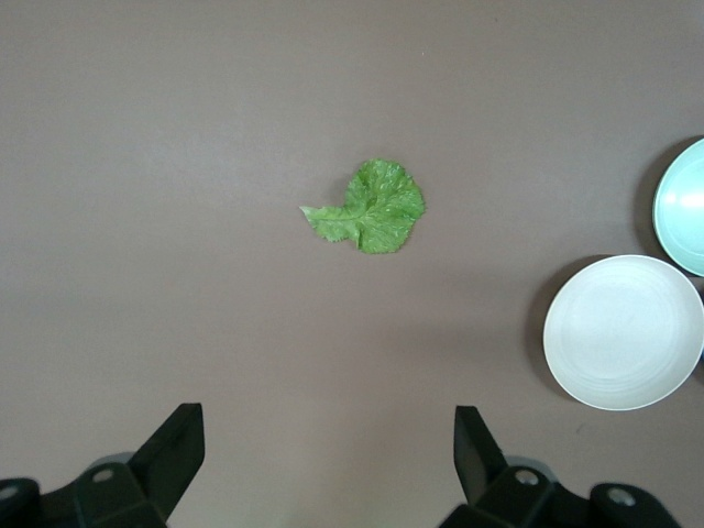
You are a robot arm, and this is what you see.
What is the distance between the camera and the surface at (526, 411)?
A) 32 centimeters
B) 64 centimeters
B)
Estimate the real-world distance between the surface at (189, 157) and the surface at (50, 68).
A) 15 centimeters
B) 23 centimeters
C) 54 centimeters
D) 35 centimeters
B)
What's the z-distance of the surface at (47, 325) from the camera?
A) 114 centimeters
B) 36 centimeters
C) 202 centimeters
D) 64 centimeters
D)
80 centimeters: is the surface at (526, 243) farther than that from the camera?
A) Yes
B) No
B)
Along the viewing direction, how far away is the surface at (84, 64)?
A) 59 centimeters
B) 113 centimeters
A)
So how far away from us is the surface at (189, 157) in this picture?
A) 41 centimeters
B) 60 centimeters
B)
Would you say the surface at (436, 309) lies more than 34 centimeters from where the camera is?
A) Yes
B) No
A)
